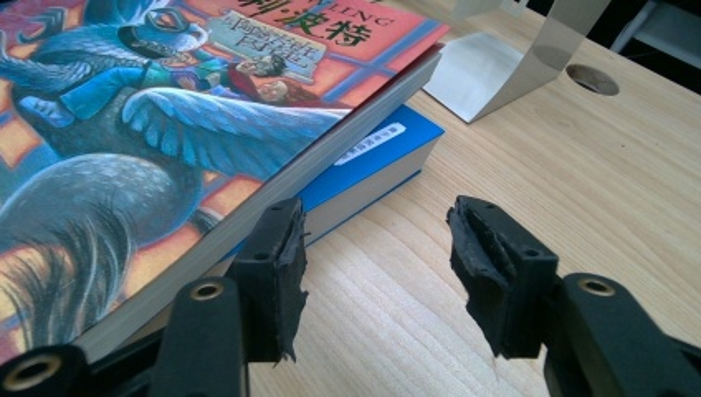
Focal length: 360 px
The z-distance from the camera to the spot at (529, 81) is 27.1 cm.
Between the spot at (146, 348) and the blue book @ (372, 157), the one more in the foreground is the spot at (146, 348).
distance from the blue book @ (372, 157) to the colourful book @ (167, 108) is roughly 8.6 cm
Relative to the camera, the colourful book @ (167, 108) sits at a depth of 13.9 cm.
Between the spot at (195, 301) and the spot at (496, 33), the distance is 38.3 cm.
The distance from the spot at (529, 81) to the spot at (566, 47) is 4.2 cm.
